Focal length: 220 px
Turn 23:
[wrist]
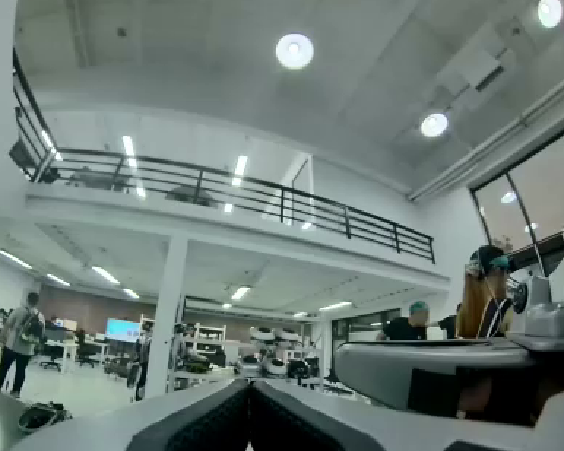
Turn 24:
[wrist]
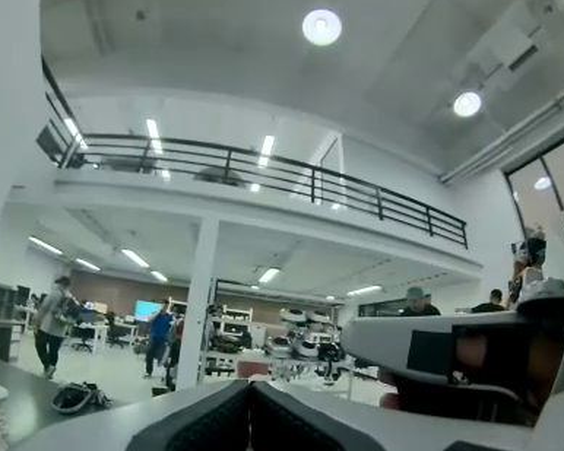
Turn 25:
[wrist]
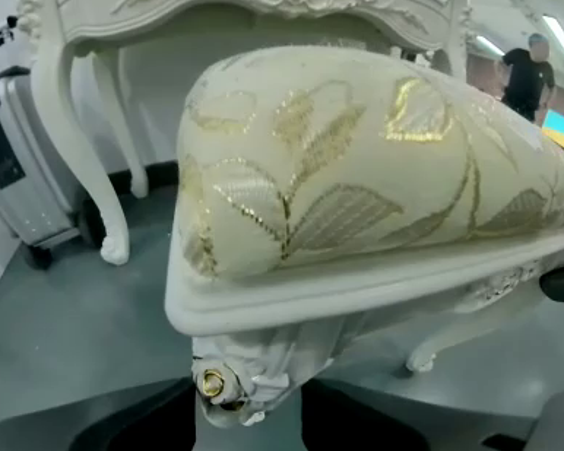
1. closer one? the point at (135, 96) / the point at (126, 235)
That would be the point at (126, 235).
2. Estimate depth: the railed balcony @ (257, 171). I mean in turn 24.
The camera is 3.57 meters from the railed balcony @ (257, 171).
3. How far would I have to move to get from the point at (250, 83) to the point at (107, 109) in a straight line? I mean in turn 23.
About 2.75 meters.
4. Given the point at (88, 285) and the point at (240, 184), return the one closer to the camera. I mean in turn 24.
The point at (240, 184) sits closer.
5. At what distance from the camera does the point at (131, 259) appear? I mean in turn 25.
The depth is 0.54 meters.
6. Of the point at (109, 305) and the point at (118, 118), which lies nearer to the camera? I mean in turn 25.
The point at (109, 305) is closest.
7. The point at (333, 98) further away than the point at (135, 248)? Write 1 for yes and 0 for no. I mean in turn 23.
1
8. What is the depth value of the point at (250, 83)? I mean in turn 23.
Around 3.82 meters.
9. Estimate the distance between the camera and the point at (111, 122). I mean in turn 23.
I'd estimate 3.76 meters.
